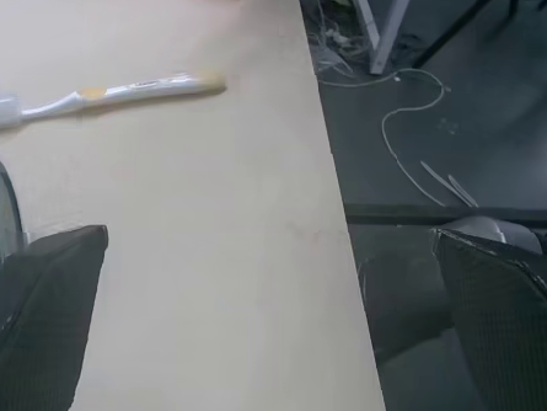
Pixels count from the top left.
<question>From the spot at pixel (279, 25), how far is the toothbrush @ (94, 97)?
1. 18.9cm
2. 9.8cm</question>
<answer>1. 18.9cm</answer>
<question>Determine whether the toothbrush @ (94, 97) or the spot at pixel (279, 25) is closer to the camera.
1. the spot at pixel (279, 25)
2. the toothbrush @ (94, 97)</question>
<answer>2. the toothbrush @ (94, 97)</answer>
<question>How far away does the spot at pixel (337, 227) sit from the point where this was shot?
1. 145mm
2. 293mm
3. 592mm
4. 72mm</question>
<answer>2. 293mm</answer>
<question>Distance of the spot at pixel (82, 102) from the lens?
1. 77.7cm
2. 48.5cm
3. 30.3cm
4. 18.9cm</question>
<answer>3. 30.3cm</answer>
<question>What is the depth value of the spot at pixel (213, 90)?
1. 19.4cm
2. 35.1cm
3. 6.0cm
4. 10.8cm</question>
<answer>2. 35.1cm</answer>
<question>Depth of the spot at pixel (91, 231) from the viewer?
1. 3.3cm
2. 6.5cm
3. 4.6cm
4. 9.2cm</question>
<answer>4. 9.2cm</answer>
